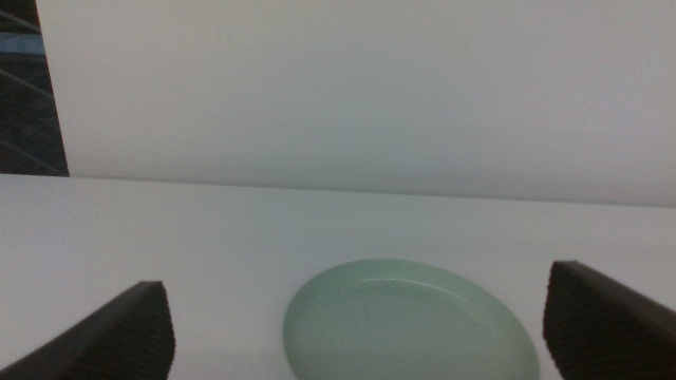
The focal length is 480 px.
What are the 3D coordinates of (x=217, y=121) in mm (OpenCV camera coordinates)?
(-151, -85, 574)

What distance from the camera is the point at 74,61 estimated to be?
532 mm

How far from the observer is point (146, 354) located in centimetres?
9.0

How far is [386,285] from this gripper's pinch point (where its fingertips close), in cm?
30.8

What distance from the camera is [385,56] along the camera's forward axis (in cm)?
54.8

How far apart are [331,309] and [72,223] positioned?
277 millimetres

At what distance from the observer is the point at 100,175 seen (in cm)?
59.8

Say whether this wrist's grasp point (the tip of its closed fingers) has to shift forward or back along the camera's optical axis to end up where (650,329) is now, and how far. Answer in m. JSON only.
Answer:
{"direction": "back", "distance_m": 0.041}

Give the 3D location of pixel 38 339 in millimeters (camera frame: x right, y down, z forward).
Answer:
(-213, 103, 335)

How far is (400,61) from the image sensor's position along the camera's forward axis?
0.552m

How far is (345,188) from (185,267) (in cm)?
26.0

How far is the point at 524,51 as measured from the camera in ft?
1.820

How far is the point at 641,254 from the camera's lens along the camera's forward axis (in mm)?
504

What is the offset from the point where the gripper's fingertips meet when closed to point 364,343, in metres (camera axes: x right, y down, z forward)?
(0.012, 0.084, 0.238)

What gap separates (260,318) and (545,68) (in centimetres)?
43.5

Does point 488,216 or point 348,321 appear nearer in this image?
point 348,321

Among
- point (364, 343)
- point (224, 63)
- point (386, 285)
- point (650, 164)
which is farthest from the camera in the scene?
point (650, 164)

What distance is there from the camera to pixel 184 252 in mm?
440

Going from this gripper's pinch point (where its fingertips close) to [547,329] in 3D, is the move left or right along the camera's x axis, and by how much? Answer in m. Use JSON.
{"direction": "right", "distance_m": 0.037}

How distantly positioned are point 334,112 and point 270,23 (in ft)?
0.403

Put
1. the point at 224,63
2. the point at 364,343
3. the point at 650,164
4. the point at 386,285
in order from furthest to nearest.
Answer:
the point at 650,164, the point at 224,63, the point at 386,285, the point at 364,343

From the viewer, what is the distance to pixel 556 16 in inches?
21.19

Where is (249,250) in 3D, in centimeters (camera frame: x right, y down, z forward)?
(-8.8, 5.5, 45.2)

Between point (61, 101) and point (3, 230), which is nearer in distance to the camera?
point (3, 230)

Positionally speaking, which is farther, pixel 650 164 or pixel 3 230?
pixel 650 164

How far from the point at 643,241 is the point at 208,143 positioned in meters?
0.514

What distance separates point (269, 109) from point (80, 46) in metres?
0.213
